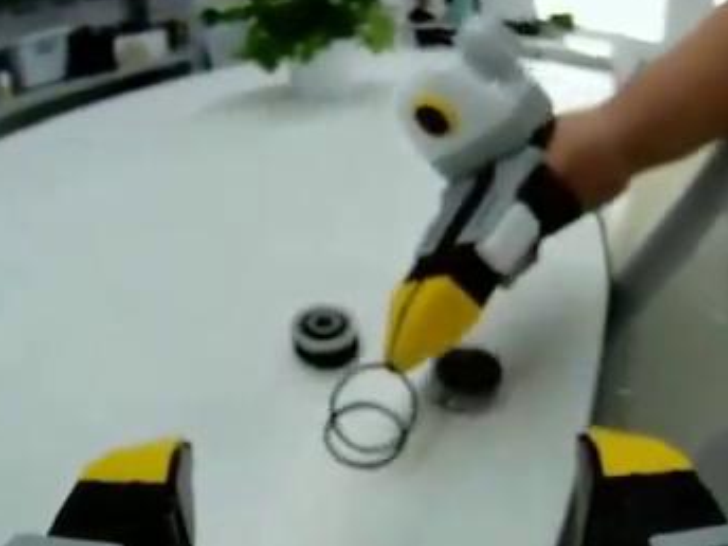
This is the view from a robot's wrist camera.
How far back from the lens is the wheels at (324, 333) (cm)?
That's 27.5 cm.
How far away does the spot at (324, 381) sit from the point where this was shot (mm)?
Maybe 268 mm.
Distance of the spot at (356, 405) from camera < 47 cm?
yep
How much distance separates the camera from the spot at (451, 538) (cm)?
It's 18.3 cm away.
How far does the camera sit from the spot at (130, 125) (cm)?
Somewhere near 77.1 cm.
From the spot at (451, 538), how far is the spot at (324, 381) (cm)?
It comes to 12.2 cm.
